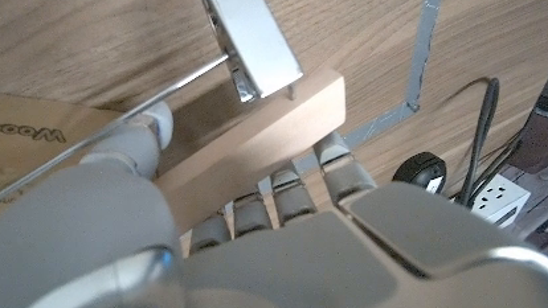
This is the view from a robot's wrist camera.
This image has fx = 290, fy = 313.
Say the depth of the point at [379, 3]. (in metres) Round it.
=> Approximately 0.23 metres.
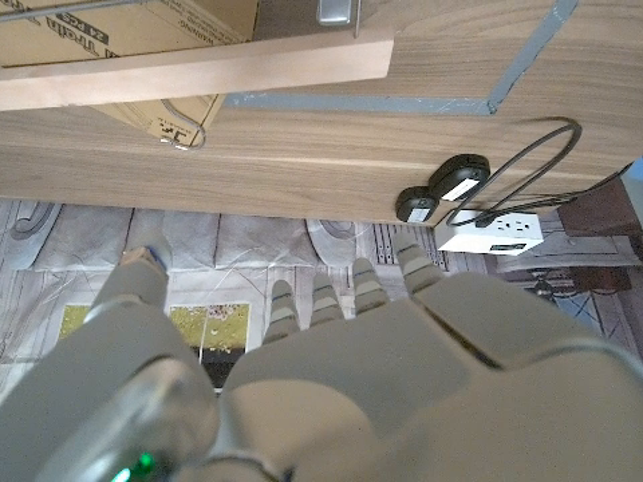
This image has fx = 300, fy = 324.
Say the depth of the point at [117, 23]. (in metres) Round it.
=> Approximately 0.19 metres.
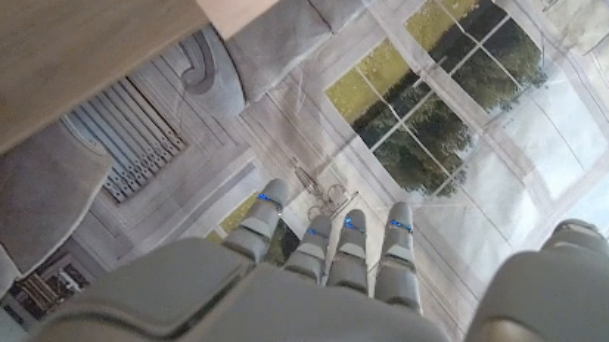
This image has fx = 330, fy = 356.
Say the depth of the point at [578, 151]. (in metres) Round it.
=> Approximately 0.51 metres.
